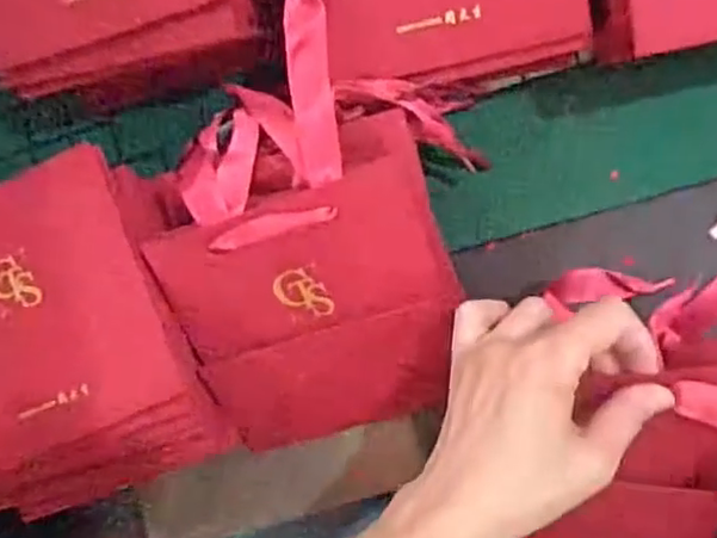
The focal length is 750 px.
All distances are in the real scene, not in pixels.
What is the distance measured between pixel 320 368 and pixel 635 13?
0.235 meters

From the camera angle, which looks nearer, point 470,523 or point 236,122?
point 470,523

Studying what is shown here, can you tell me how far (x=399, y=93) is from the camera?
39.3cm

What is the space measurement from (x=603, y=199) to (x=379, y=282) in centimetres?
13.3

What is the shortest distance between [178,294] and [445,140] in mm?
162

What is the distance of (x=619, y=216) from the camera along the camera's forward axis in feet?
1.329

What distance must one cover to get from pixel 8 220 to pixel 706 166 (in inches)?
14.46

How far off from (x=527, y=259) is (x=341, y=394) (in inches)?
5.06

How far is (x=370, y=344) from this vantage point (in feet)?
1.323

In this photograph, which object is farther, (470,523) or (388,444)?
(388,444)

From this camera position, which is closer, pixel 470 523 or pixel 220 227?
pixel 470 523

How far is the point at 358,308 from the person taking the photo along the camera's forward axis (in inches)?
15.59

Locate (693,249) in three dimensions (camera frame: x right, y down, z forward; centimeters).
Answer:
(18.3, -0.9, 39.8)

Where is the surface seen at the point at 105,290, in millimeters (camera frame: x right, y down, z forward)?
(-129, 13, 397)

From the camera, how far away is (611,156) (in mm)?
408

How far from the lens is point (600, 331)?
30.6 cm

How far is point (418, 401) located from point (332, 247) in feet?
0.333

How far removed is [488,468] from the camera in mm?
304

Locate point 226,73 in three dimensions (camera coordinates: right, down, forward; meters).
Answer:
(-0.071, -0.106, 0.431)

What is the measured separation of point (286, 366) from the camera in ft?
1.328

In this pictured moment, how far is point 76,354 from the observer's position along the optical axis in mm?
405
